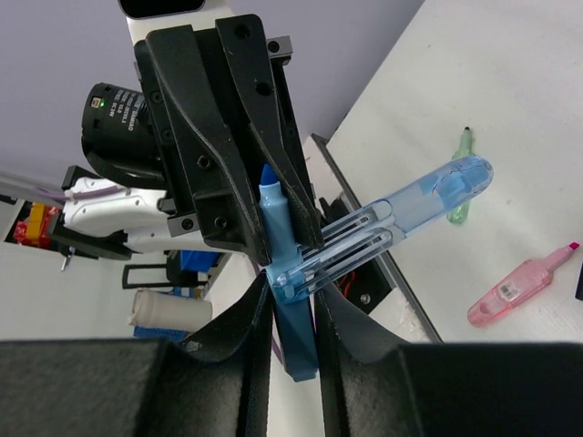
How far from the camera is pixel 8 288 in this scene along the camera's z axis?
2.193 m

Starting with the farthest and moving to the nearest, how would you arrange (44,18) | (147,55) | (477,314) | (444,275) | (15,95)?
(15,95), (44,18), (444,275), (477,314), (147,55)

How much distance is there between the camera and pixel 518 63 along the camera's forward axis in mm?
393

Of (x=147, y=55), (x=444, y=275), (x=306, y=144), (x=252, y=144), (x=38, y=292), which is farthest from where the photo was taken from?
(x=38, y=292)

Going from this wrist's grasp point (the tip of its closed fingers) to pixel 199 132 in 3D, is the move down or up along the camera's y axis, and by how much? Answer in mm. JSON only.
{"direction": "up", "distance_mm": 53}

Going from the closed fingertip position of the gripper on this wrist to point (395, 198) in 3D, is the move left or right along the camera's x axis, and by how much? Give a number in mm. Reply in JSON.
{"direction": "right", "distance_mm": 36}

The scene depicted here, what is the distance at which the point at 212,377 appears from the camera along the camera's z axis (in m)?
0.045

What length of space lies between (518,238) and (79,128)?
0.659 m

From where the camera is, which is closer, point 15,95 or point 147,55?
point 147,55

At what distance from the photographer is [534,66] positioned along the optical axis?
0.377 metres

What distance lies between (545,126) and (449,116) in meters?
0.123

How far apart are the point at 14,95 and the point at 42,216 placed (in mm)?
2469

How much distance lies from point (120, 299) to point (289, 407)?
2.346m

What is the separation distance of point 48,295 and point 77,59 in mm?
2282

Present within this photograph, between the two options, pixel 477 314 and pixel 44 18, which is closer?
pixel 477 314

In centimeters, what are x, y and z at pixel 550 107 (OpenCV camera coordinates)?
(25.1, -11.6, 35.2)

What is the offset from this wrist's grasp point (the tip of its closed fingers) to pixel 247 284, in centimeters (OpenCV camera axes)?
(-11.3, 11.6, 64.8)

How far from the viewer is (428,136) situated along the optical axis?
477 millimetres

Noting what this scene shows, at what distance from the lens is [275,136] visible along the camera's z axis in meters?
0.138

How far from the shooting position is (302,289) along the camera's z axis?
0.378ft

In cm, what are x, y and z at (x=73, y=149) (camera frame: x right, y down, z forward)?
(-39.3, -13.0, 61.8)

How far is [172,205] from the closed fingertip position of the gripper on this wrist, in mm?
79

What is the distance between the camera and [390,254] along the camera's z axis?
486 millimetres

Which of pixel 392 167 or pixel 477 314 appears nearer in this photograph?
pixel 477 314

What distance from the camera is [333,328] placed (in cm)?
8.5

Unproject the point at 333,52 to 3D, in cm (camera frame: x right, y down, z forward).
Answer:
(6.2, -30.1, 62.5)

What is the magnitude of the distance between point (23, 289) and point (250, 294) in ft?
9.044
